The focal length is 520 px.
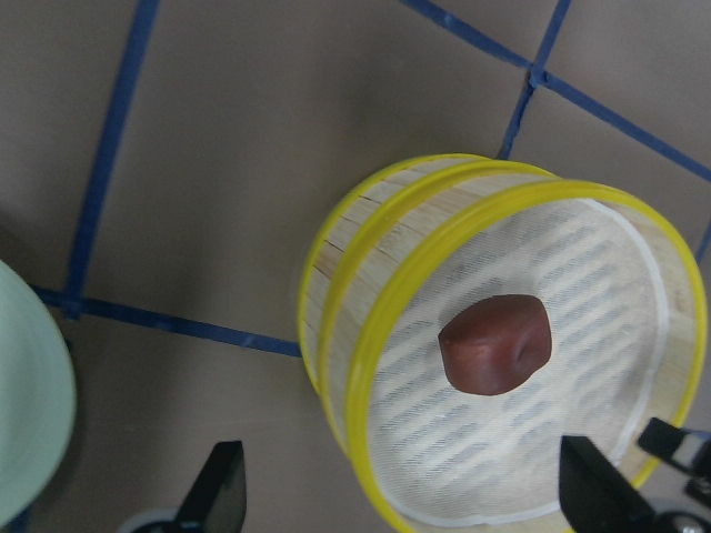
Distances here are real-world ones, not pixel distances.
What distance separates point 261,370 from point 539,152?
0.260 metres

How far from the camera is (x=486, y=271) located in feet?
1.005

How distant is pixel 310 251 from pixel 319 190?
0.135ft

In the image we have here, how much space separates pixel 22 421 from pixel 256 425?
14.1 cm

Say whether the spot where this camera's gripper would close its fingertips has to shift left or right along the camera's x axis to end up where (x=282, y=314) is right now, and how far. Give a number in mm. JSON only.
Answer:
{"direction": "left", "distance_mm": 64}

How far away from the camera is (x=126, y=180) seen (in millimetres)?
304

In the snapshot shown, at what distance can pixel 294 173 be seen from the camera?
33.4 centimetres

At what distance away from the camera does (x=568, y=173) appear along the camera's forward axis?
402mm

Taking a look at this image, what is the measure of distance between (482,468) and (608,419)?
93mm

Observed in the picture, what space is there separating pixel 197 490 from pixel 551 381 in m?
0.270

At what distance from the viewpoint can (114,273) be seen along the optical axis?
0.312 meters

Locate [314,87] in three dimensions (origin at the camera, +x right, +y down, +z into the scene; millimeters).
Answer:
(-27, -114, 325)

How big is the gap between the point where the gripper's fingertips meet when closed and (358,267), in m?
0.129

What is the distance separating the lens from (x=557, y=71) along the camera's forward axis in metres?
0.379

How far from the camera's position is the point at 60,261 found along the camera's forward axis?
0.988 ft

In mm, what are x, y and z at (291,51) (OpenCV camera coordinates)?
(-41, -133, 315)

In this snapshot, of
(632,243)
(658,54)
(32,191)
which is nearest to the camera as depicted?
(32,191)

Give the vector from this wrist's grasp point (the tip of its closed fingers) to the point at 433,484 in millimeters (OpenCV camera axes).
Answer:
(34, 76, 158)

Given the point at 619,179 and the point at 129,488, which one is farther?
the point at 619,179

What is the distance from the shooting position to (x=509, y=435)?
33.1 cm

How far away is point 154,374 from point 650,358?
12.75 inches

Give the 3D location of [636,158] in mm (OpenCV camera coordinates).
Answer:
(227, -90, 420)

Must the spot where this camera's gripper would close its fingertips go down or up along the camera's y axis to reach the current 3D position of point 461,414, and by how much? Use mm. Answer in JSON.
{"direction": "down", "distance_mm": 33}

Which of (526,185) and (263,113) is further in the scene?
(263,113)

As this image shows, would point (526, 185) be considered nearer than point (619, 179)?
Yes

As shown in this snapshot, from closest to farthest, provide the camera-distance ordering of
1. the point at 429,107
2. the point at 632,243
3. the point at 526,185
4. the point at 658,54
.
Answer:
the point at 526,185 → the point at 632,243 → the point at 429,107 → the point at 658,54

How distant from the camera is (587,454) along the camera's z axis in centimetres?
13.3
